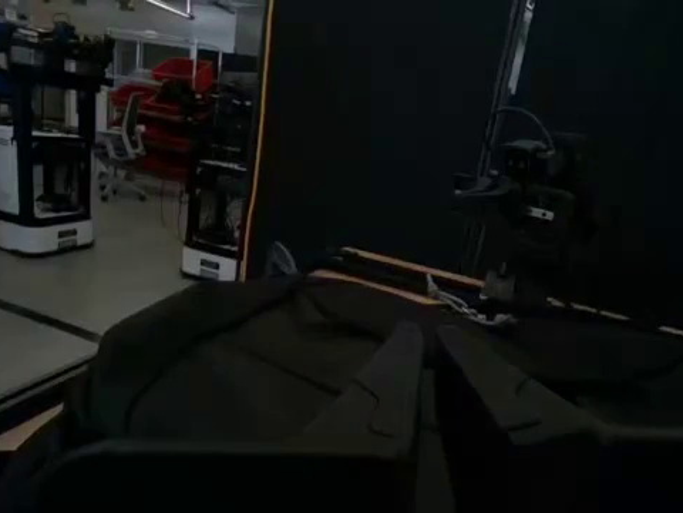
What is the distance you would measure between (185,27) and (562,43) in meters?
4.41

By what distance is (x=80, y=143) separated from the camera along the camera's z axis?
330.1cm

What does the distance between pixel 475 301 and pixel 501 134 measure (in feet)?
2.08

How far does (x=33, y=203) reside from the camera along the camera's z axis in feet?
10.46

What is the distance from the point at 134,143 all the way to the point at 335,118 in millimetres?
4079

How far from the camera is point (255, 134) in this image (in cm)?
165.3

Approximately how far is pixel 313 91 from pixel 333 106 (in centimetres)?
9.1

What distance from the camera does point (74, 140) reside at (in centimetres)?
324.9

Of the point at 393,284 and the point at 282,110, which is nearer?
the point at 393,284

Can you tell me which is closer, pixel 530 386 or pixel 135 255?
pixel 530 386

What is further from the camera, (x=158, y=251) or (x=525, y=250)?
(x=158, y=251)

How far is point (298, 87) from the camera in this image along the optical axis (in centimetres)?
152.8

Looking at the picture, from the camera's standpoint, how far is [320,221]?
61.57 inches

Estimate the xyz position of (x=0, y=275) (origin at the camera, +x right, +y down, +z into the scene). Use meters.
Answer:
(-2.009, 0.115, 2.853)

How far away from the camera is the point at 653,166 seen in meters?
1.01

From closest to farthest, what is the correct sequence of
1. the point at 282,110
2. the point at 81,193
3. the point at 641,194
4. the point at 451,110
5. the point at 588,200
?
the point at 588,200 < the point at 641,194 < the point at 451,110 < the point at 282,110 < the point at 81,193

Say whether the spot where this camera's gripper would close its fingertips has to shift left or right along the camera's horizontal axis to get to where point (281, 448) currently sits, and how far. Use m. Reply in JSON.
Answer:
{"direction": "left", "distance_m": 0.023}

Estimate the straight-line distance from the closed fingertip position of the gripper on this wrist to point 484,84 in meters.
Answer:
1.26

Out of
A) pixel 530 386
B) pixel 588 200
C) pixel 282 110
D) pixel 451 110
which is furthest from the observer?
pixel 282 110

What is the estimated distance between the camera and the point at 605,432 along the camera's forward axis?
3.5 centimetres

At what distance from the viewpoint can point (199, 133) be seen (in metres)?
2.88

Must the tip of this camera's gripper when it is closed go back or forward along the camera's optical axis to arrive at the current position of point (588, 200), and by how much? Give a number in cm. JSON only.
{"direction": "forward", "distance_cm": 53.3}

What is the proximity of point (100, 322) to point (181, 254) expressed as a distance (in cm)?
127.4

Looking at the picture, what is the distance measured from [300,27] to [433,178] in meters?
0.66

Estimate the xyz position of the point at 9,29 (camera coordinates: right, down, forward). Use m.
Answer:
(-1.879, -1.289, 2.750)

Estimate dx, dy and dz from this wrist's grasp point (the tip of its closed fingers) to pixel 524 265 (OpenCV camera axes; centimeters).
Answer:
(27.9, -0.5, 61.9)

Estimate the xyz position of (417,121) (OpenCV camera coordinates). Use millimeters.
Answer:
(223, -391, 1330)
